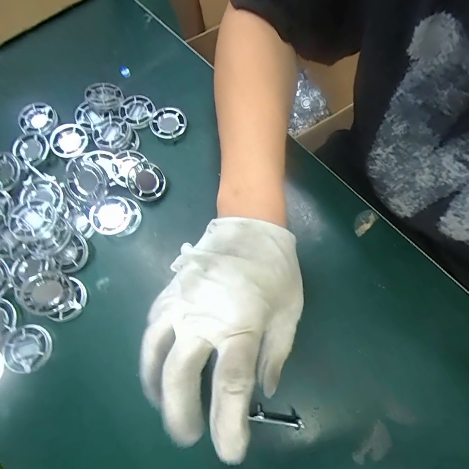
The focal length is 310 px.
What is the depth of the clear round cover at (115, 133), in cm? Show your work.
Opposite edges: (92, 135), (133, 135)
True size ≈ 4.3 cm
Size in the image = 133 − 92 = 41 px
Distance from the camera = focal length × true size / size in the image = 310 × 4.3 / 41 = 32.5 cm
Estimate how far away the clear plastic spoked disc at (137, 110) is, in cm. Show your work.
Opposite edges: (147, 97), (131, 127)
True size ≈ 3.7 cm
Size in the image = √((147 − 131)² + (127 − 97)²) = 34 px
Distance from the camera = focal length × true size / size in the image = 310 × 3.7 / 34 = 33.7 cm
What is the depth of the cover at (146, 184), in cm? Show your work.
Opposite edges: (146, 160), (146, 202)
True size ≈ 4.2 cm
Size in the image = 202 − 160 = 42 px
Distance from the camera = focal length × true size / size in the image = 310 × 4.2 / 42 = 31.0 cm
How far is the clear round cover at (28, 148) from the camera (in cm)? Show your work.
Opposite edges: (11, 149), (50, 149)
True size ≈ 4.0 cm
Size in the image = 50 − 11 = 39 px
Distance from the camera = focal length × true size / size in the image = 310 × 4.0 / 39 = 31.8 cm
